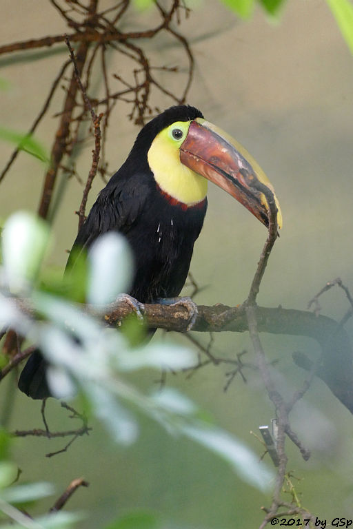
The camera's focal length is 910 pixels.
<question>How far away does the toucan at (163, 206) sit from the point where this was shot? Reply in plain English.</question>
<answer>About 117.4cm.</answer>
